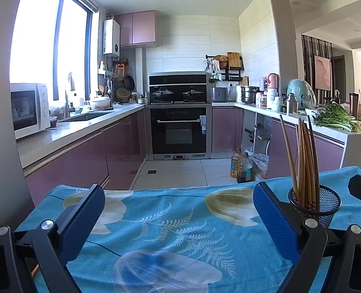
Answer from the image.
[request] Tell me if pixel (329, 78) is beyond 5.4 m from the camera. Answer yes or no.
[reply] No.
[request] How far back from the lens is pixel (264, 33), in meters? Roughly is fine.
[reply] 1.8 m.
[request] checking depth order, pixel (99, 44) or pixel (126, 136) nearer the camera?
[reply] Pixel (126, 136).
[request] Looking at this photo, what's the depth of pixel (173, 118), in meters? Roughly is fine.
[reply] 2.5 m.
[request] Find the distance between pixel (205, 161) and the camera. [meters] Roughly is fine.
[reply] 2.6 m.
